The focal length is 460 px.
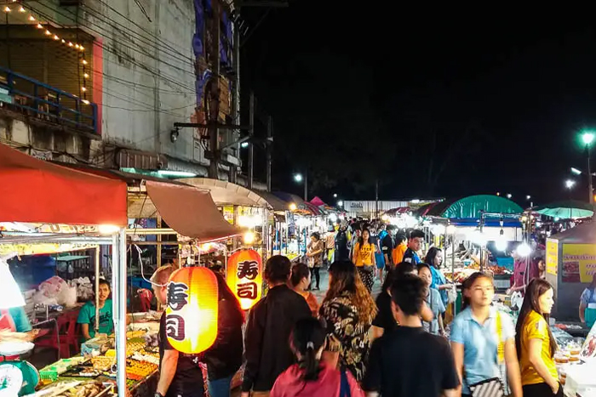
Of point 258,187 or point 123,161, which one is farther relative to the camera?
point 258,187

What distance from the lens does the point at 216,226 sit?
5.50 m

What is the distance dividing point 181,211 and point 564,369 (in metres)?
5.46

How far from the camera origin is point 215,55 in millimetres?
16656

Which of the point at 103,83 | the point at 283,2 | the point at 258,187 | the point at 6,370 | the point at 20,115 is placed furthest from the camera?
the point at 258,187

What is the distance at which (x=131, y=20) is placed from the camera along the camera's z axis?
14.3m

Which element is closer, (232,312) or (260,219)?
(232,312)

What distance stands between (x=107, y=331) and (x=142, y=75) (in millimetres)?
9887

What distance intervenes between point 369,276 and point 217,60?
31.9 feet

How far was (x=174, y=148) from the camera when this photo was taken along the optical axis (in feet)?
60.0

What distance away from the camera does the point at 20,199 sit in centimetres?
267

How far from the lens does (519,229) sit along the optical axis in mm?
15359

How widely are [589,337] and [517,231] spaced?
8230 mm

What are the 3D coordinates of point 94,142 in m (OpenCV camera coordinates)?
(-5.52, -1.53, 12.38)

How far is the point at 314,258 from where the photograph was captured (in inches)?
616

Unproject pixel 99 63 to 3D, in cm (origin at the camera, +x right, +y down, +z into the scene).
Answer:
(-551, -375, 1262)

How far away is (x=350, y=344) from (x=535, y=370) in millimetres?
1834

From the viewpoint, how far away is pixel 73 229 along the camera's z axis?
5922 millimetres

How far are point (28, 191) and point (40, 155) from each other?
8619 mm

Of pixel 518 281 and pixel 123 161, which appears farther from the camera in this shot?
pixel 123 161

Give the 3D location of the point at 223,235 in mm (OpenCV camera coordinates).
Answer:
(-881, 443, 5387)

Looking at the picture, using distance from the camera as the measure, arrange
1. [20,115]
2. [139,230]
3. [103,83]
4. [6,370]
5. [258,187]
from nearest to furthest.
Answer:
[6,370] < [139,230] < [20,115] < [103,83] < [258,187]

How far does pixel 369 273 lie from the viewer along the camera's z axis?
12.4 metres
